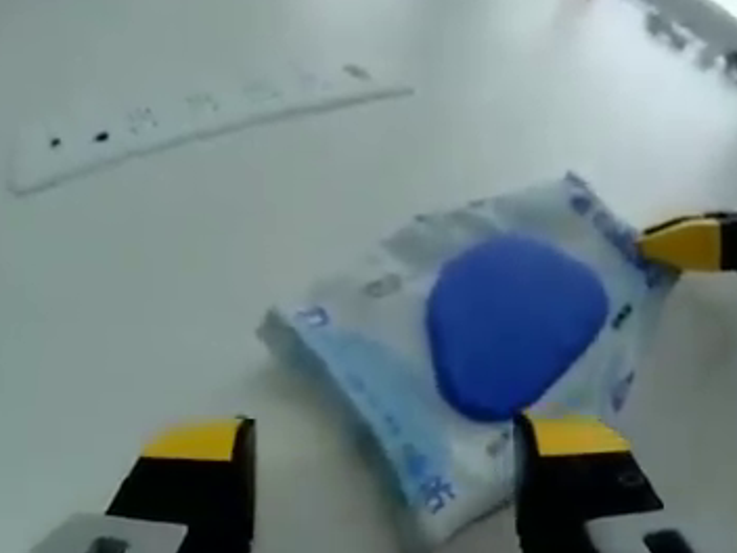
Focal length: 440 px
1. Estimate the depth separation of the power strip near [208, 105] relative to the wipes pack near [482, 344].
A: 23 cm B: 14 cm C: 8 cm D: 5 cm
C: 8 cm
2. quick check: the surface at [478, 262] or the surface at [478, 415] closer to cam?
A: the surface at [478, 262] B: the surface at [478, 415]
B: the surface at [478, 415]
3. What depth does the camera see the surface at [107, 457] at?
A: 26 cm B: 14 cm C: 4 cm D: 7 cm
B: 14 cm
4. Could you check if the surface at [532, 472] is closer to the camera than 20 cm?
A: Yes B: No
A: Yes
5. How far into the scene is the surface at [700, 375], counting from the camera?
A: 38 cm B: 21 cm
B: 21 cm
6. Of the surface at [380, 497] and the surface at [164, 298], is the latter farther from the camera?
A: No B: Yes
B: Yes
